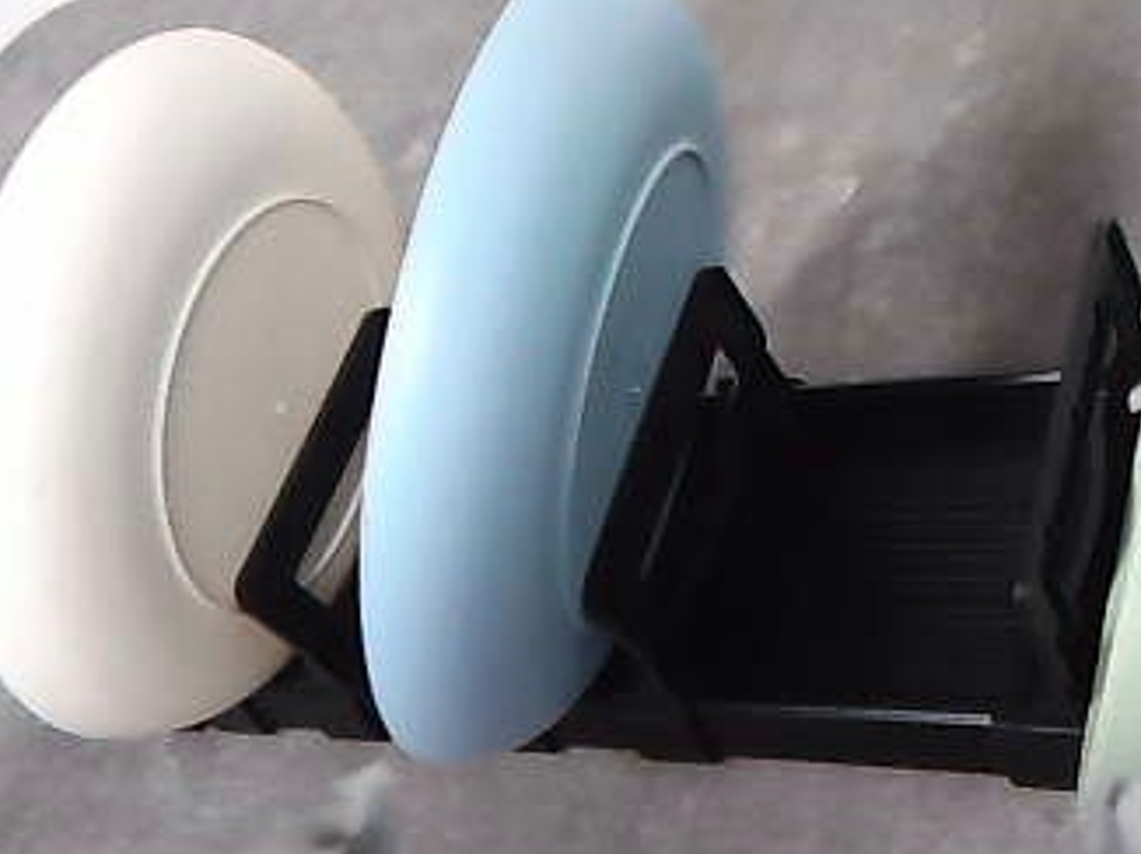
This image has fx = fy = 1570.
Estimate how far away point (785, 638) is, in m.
0.43
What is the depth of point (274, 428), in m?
0.44
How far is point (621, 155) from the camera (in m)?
0.32
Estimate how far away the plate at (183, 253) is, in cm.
40.9
